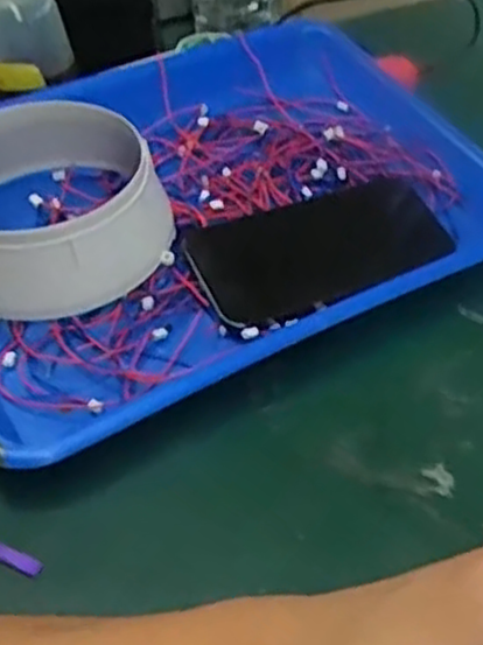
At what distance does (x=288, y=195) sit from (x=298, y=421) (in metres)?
0.160

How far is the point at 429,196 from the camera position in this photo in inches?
20.39

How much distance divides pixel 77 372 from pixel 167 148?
6.75 inches

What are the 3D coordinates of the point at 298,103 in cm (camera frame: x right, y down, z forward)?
(3.8, -14.5, 56.7)

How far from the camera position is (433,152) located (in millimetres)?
534

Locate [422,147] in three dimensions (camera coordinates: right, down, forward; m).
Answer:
(0.116, -0.112, 0.539)

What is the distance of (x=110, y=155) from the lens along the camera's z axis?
0.529 meters

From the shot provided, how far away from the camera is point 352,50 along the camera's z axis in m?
0.591

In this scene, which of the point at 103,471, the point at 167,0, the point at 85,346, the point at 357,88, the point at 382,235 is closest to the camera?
the point at 103,471

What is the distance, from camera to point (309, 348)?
42.2 centimetres

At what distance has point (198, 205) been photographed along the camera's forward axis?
1.639 feet

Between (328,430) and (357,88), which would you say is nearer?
(328,430)

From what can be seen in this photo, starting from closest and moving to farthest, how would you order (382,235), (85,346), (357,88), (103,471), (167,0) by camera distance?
(103,471) < (85,346) < (382,235) < (357,88) < (167,0)

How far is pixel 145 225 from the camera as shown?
1.441 ft

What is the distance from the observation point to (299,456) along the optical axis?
0.398 metres

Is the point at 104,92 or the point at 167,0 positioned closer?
the point at 104,92

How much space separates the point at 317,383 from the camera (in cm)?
41.5

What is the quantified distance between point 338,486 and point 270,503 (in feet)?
0.107

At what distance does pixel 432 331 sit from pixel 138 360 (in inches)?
5.94

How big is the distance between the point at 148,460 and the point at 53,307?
0.100 m

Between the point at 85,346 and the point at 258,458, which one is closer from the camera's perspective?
the point at 258,458

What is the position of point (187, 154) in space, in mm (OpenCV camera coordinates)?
(-33, -103, 535)

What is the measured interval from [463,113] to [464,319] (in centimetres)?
66.5
